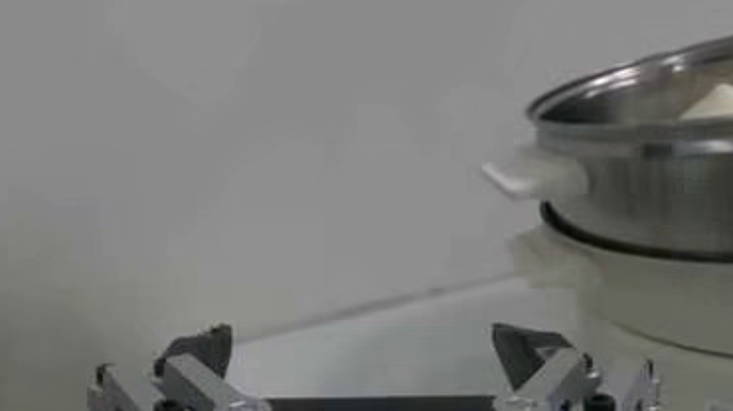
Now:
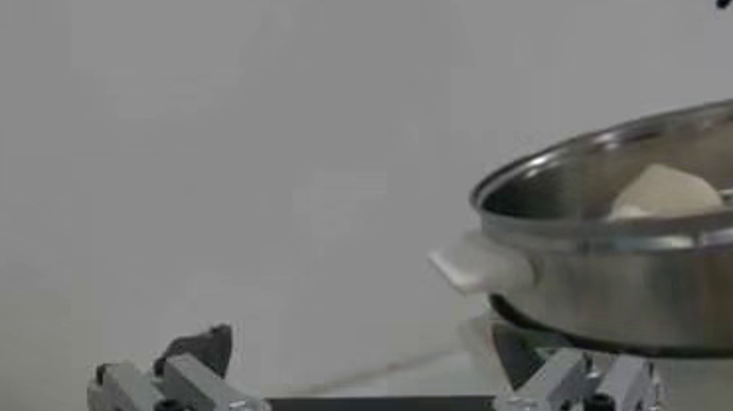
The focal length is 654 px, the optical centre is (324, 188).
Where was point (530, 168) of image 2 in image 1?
[590, 89]
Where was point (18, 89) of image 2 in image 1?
[79, 5]
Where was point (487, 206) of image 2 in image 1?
[544, 117]
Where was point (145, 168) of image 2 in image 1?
[200, 87]
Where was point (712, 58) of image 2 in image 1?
out of view
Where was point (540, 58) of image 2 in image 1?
out of view
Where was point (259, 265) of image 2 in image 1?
[310, 186]
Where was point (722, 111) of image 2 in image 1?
out of view
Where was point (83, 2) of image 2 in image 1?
out of view
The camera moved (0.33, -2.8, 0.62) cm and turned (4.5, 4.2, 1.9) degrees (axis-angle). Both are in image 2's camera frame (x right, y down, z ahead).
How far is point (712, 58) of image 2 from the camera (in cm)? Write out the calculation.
In image 1: out of view, so can't triangulate
Estimated depth ~ 70.2 cm
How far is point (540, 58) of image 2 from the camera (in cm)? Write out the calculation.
In image 1: out of view, so can't triangulate
Estimated depth ~ 69.6 cm
